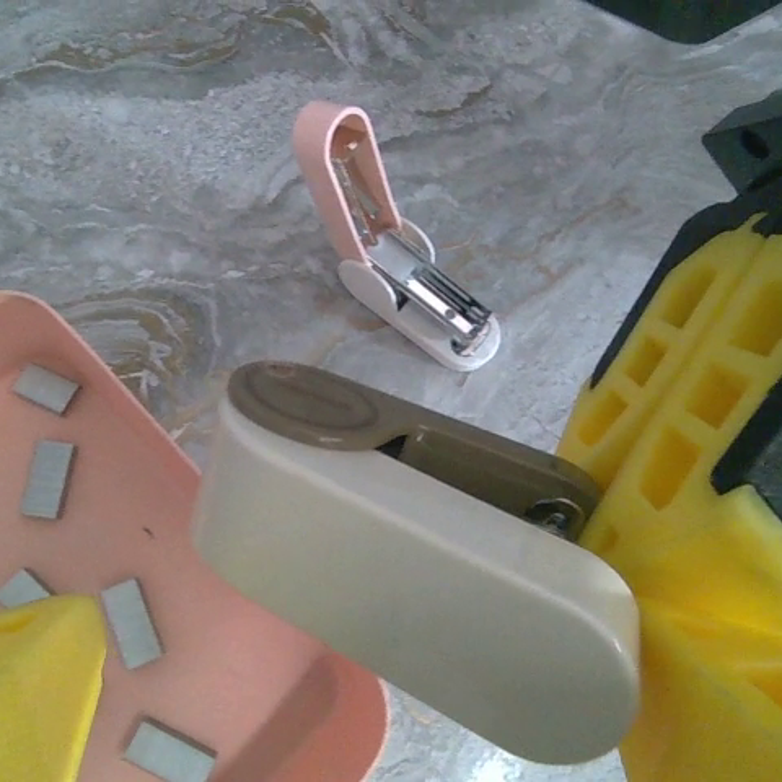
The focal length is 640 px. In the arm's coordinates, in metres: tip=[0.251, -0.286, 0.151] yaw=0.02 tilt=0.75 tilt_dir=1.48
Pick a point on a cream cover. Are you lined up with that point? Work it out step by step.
Cream cover: at (414, 571)
Spot straight below the gripper: (349, 632)
Error right in the picture ≈ 0.005 m
Error up in the picture ≈ 0.008 m
Picture right, in the arm's axes = (cos(yaw), sin(yaw)) = (cos(0.02), sin(0.02)) = (1.000, 0.020)
Picture up, in the arm's axes = (-sin(yaw), cos(yaw)) = (-0.020, 1.000)
Move = error right × picture right + error up × picture up = 0.005 × (1.000, 0.020) + 0.008 × (-0.020, 1.000) = (0.005, 0.008) m
Goal = tip + move = (0.251, -0.286) + (0.005, 0.008) = (0.256, -0.278) m
Distance to move = √(0.005² + 0.008²) = 0.009 m
Lined up (within 0.02 m)? 0.009 < 0.02, so yes
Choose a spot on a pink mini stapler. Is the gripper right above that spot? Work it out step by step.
Pink mini stapler: at (390, 245)
Spot straight below the gripper: (349, 632)
Error right in the picture ≈ 0.027 m
Error up in the picture ≈ 0.127 m
Picture right, in the arm's axes = (cos(yaw), sin(yaw)) = (cos(0.02), sin(0.02)) = (1.000, 0.020)
Picture up, in the arm's axes = (-sin(yaw), cos(yaw)) = (-0.020, 1.000)
Move = error right × picture right + error up × picture up = 0.027 × (1.000, 0.020) + 0.127 × (-0.020, 1.000) = (0.024, 0.128) m
Goal = tip + move = (0.251, -0.286) + (0.024, 0.128) = (0.275, -0.158) m
Distance to move = √(0.024² + 0.128²) = 0.130 m
Lined up (within 0.02 m)? 0.130 ≥ 0.02, so no
